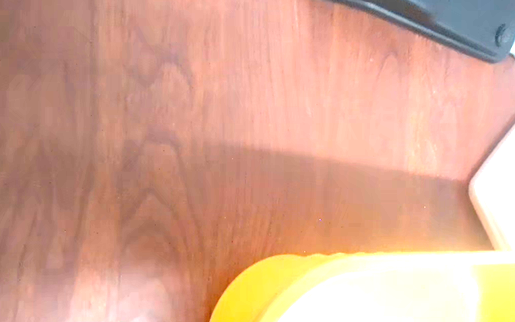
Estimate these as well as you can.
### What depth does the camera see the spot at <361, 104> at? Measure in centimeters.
20.6 centimeters

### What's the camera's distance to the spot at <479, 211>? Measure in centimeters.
24.3 centimeters

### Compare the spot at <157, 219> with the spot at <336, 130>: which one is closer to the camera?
the spot at <157, 219>

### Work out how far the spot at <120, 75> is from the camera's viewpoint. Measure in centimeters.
15.3 centimeters

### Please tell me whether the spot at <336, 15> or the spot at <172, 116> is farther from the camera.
the spot at <336, 15>

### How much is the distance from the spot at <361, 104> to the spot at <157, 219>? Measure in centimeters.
13.2 centimeters

